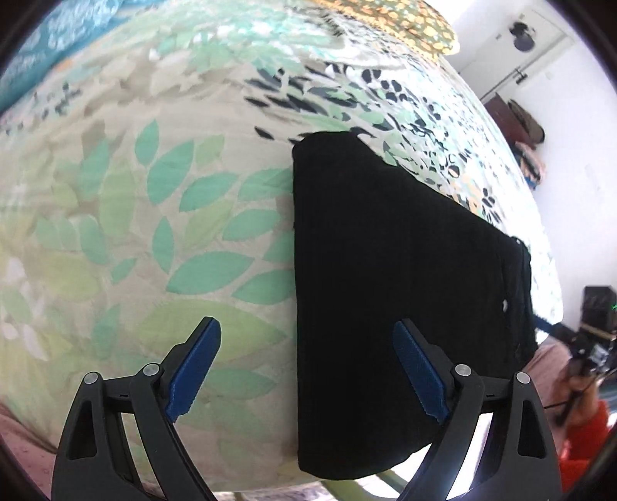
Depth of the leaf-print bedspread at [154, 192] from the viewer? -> 15.1 centimeters
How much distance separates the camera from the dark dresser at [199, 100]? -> no dark dresser in this image
